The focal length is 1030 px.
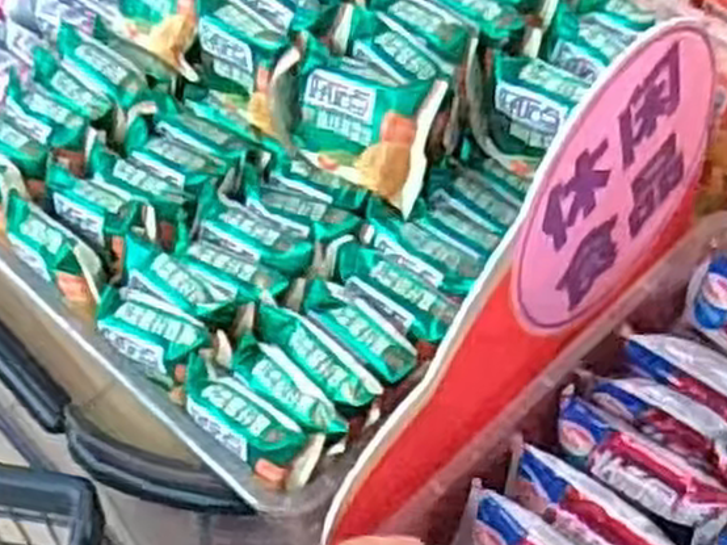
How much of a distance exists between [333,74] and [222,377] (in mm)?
153

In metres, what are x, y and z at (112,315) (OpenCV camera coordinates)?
(-0.117, 0.020, 0.477)

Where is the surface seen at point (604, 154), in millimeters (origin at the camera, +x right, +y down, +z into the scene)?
(105, -51, 455)

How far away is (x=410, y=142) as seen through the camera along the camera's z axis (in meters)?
0.491

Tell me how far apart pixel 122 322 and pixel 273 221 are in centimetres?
9.0

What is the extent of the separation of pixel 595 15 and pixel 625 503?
23.4cm

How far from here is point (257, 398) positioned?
45.3 centimetres

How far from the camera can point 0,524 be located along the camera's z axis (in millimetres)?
724

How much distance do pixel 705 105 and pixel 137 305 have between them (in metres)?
0.290

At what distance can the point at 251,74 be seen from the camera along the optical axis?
0.517m

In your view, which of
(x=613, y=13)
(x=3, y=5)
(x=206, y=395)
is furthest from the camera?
(x=3, y=5)

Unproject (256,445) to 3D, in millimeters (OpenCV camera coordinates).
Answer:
(-47, 75, 444)

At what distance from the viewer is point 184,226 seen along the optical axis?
50.8 centimetres

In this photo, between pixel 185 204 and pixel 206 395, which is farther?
pixel 185 204

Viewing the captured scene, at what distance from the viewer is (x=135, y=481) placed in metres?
0.657

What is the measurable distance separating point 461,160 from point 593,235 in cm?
8.3

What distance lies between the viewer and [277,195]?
52.1 centimetres

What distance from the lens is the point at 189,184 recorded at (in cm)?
52.4

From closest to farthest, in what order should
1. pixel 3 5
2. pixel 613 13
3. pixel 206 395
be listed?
pixel 206 395 < pixel 613 13 < pixel 3 5

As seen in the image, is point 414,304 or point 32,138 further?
point 32,138

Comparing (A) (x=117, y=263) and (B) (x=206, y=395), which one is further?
(A) (x=117, y=263)

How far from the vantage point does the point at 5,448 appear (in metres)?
1.326

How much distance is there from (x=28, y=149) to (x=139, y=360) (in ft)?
0.466
